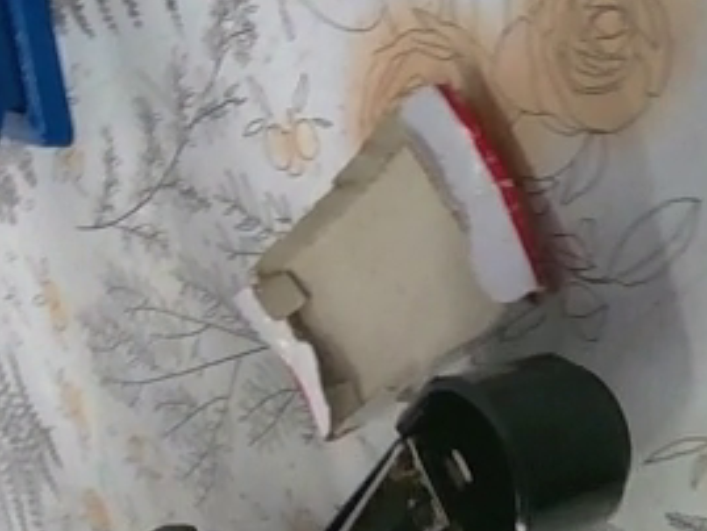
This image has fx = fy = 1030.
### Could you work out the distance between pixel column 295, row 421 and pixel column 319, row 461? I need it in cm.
About 1.1 cm

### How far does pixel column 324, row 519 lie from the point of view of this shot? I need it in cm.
About 24.6 cm

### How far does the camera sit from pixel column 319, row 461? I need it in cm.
About 24.1 cm

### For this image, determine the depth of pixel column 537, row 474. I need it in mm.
About 137 mm

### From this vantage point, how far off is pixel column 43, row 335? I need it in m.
About 0.361 m

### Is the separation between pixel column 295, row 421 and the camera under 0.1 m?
Nope

